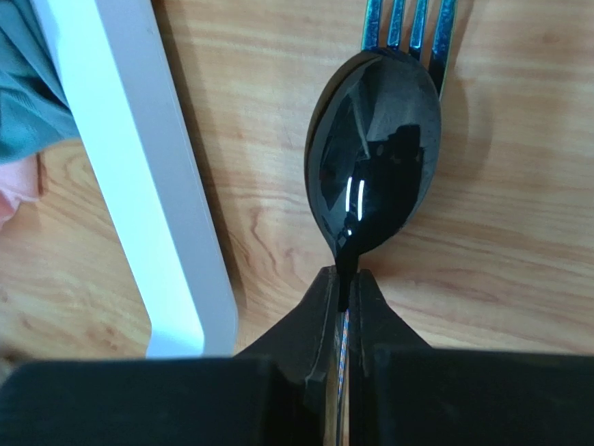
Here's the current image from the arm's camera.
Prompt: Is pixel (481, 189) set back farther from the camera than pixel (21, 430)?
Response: Yes.

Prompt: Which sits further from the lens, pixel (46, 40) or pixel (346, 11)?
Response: pixel (46, 40)

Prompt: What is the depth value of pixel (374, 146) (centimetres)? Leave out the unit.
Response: 10.7

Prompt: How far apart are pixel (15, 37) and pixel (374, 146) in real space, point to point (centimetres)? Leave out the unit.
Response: 10.6

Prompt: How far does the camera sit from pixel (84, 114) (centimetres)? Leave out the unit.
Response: 14.6

